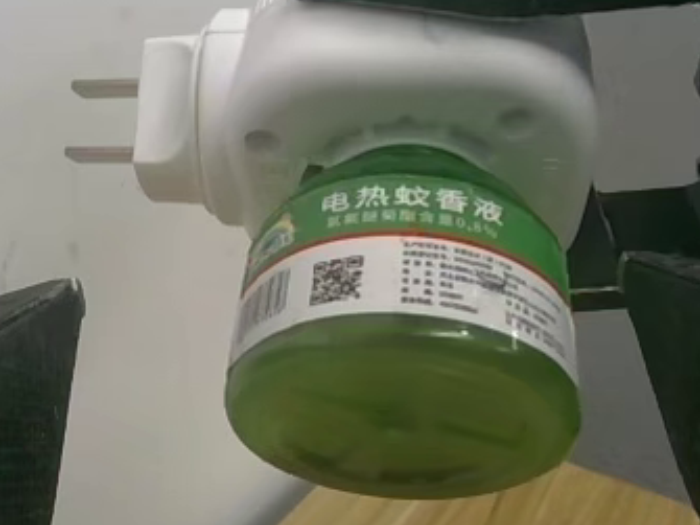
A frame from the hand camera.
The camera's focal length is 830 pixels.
Query: What distance is point (x=362, y=74) from the camera at? A rough figure will do.
Result: roughly 99 mm
Query: what depth is point (x=283, y=396) at
A rough figure will do.
Result: roughly 92 mm
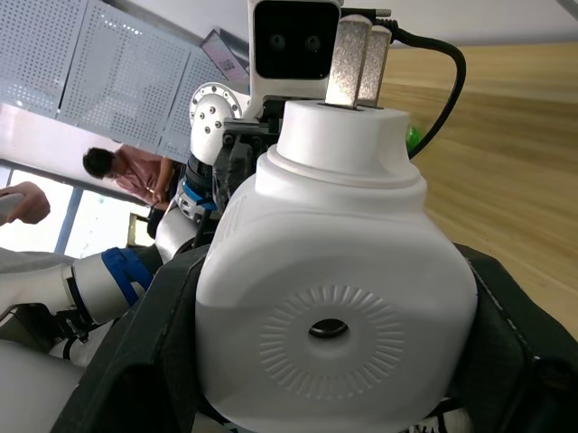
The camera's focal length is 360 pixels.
Query: What distance is point (x=34, y=47) from the camera at? A rough figure will do.
Result: roughly 1116 mm
Query: what depth is point (x=304, y=382) at
A rough figure will do.
Result: roughly 76 mm
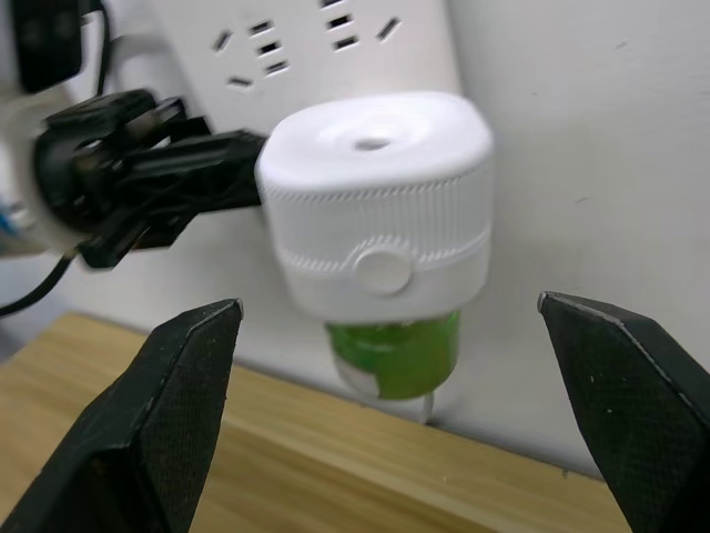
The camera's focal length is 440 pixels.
Query: What distance is point (x=326, y=473) from the camera at? A rough figure will do.
Result: roughly 322 mm
Query: what depth is point (x=599, y=403) at
A rough figure will do.
Result: roughly 78 mm
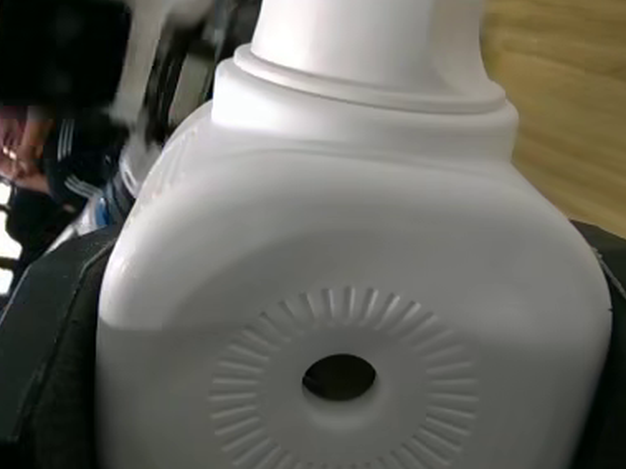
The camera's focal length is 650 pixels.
Query: What distance is point (x=410, y=459) from the camera at? A rough figure will do.
Result: roughly 79 mm
Query: what depth is point (x=392, y=174) at
A rough figure will do.
Result: roughly 67 mm
